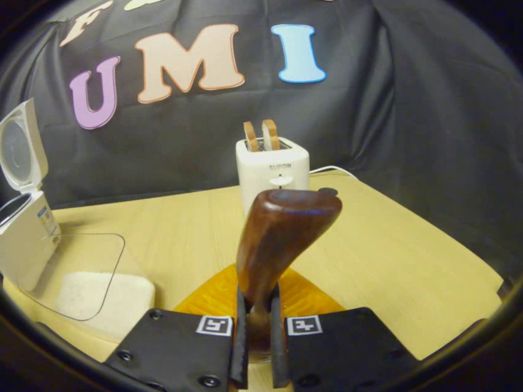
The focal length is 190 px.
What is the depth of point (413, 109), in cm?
54.8
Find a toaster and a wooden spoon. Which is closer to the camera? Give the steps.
Toaster: pixel (272, 172), depth ≈ 29.4 cm
Wooden spoon: pixel (278, 240), depth ≈ 6.9 cm
Depths: 6.9 < 29.4
Closer to the camera: wooden spoon
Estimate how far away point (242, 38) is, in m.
0.47
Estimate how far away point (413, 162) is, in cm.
61.6
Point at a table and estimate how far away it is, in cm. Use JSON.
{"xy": [407, 264], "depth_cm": 22.1}
